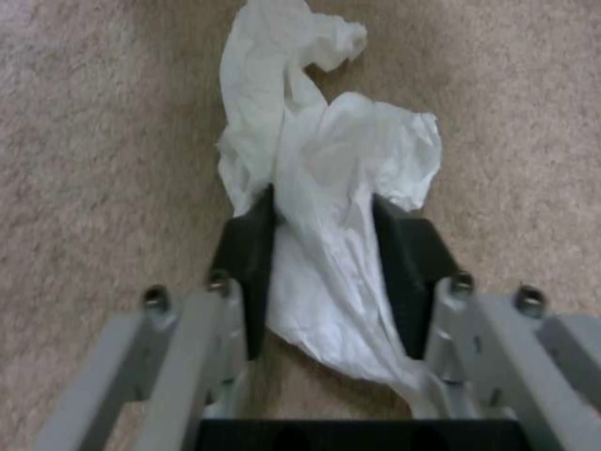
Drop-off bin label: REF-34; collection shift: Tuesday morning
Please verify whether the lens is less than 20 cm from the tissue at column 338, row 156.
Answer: yes
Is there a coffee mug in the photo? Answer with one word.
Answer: No
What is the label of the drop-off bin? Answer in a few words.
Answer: REF-34
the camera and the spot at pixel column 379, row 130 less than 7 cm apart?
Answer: no
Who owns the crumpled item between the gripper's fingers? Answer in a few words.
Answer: Can't tell from the photo
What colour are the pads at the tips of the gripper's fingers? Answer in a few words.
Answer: Black
